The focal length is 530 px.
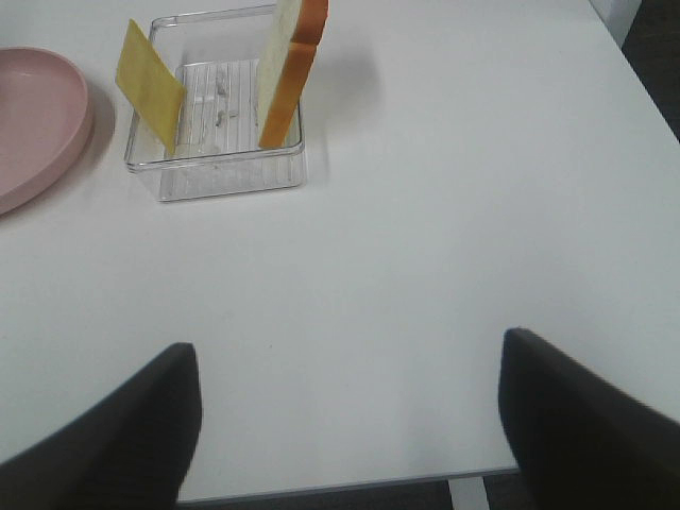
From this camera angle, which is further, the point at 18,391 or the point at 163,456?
the point at 18,391

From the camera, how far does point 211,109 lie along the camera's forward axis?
48.9 cm

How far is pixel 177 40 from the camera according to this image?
0.509m

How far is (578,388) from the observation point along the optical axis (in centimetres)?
8.9

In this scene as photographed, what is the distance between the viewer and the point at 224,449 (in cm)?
31.9

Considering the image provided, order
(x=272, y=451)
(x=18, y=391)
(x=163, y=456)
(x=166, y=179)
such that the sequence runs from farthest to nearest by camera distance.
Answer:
1. (x=166, y=179)
2. (x=18, y=391)
3. (x=272, y=451)
4. (x=163, y=456)

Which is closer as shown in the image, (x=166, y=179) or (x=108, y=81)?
(x=166, y=179)

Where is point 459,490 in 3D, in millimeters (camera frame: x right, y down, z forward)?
(68, 146, 307)

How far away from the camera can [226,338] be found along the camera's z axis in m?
0.360

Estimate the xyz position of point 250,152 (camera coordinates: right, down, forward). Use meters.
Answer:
(-0.066, -0.061, 0.390)

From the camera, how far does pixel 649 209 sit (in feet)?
1.298

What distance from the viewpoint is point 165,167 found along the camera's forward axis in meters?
0.389

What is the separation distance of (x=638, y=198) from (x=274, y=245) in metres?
0.275

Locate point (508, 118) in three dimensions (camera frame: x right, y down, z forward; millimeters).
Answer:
(145, -101, 458)

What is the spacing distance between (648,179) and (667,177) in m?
0.014

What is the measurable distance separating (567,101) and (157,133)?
0.349 meters

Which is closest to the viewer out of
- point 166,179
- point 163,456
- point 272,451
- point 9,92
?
point 163,456

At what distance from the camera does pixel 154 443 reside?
0.309ft

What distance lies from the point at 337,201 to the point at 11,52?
1.175ft

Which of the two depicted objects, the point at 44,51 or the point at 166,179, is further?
the point at 44,51

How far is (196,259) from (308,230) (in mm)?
87

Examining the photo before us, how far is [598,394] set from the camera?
87 millimetres

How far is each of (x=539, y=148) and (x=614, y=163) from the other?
0.057 metres
